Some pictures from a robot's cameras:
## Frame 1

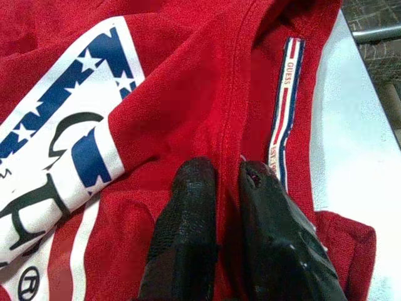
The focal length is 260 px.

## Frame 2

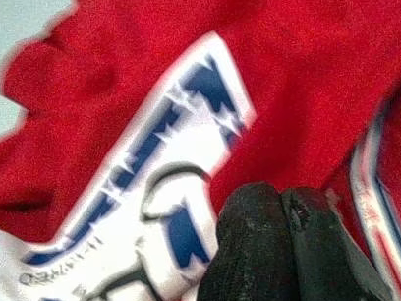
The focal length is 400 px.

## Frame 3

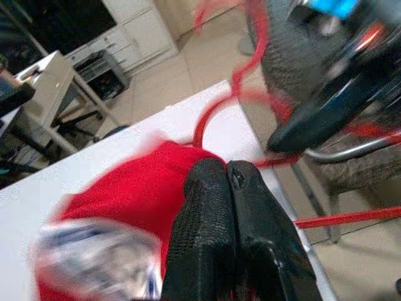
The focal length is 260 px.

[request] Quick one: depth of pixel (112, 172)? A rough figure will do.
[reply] 17 cm
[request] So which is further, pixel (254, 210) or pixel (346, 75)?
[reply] pixel (346, 75)
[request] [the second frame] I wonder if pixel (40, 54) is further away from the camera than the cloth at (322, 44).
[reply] yes
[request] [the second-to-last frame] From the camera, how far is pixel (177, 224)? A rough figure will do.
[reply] 14 cm
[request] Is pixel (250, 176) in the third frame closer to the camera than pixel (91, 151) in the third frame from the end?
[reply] yes
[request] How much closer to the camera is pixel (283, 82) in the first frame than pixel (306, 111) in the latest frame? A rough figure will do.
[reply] 2 cm
